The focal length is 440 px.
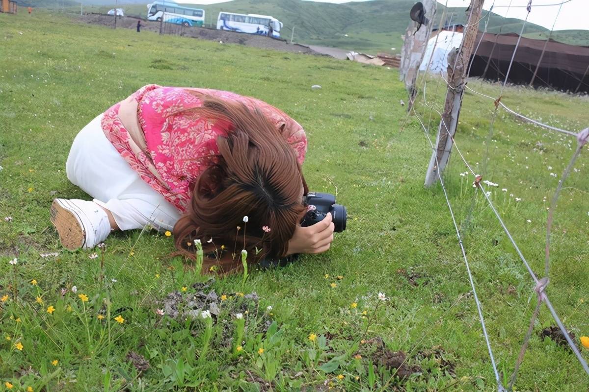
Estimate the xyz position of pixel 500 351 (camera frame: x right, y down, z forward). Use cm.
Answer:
(110, 83, 236)

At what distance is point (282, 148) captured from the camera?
2.62 meters

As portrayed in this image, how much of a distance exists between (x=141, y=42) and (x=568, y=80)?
65.7ft

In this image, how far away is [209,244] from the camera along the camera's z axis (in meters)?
2.71

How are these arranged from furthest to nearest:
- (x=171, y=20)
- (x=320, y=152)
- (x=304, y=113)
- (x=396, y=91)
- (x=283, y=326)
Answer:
(x=171, y=20) → (x=396, y=91) → (x=304, y=113) → (x=320, y=152) → (x=283, y=326)

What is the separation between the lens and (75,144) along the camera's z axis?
3453mm

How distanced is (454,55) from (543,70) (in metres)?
7.98

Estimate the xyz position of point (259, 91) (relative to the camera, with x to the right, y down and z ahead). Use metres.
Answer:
(-0.94, -2.79, 11.82)

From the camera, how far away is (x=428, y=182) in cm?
491

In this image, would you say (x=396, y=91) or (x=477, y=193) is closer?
(x=477, y=193)

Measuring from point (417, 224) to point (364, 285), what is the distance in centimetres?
140

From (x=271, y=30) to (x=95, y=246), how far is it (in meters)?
52.9

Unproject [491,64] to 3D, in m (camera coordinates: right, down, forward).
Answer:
(7.71, -5.17, 17.36)

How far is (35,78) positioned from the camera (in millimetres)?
8516

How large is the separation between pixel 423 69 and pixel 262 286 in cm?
2064

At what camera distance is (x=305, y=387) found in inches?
73.0

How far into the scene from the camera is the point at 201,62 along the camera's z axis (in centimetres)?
1656

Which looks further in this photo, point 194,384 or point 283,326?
point 283,326

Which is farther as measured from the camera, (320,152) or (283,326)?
(320,152)

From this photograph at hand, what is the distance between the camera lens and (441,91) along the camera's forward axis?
14219 millimetres

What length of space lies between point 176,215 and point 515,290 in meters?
2.37

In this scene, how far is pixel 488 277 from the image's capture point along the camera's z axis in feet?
10.4

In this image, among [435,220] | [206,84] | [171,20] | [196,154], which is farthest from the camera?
[171,20]
